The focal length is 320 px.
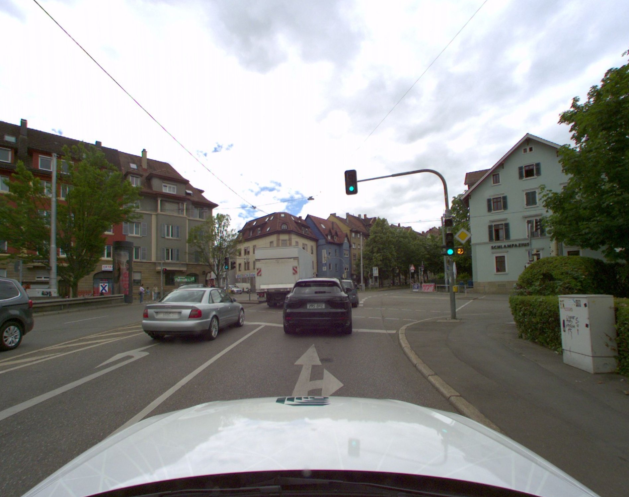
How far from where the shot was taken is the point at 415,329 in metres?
8.87

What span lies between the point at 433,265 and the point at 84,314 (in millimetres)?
72627

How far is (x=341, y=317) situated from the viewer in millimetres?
8393

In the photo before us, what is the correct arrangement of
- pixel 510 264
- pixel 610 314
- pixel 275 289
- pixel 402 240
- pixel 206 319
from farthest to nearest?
pixel 402 240 > pixel 510 264 > pixel 275 289 > pixel 206 319 > pixel 610 314

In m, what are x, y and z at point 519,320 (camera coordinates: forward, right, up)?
(6.97, 4.33, -1.53)

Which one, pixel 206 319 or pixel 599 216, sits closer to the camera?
pixel 206 319

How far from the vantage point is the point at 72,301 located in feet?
57.5

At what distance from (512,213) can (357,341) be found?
3549 cm

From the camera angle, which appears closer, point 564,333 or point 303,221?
point 564,333

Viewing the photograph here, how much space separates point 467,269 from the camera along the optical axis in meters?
56.7

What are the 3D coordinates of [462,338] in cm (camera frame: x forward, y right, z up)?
(715, 324, -197)

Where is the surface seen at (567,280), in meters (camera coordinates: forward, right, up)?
(7.33, 5.51, -0.72)

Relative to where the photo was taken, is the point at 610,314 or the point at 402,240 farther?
the point at 402,240

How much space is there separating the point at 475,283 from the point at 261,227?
134ft

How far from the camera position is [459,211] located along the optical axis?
213ft

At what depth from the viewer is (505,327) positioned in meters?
8.65

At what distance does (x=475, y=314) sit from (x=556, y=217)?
504cm

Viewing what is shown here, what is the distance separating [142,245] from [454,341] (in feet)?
143

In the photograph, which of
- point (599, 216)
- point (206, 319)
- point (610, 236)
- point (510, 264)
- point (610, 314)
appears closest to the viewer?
point (610, 314)

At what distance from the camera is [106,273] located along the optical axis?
126 ft

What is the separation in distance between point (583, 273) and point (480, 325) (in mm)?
2719

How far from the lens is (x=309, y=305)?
841 centimetres

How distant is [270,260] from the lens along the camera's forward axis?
17.9 m
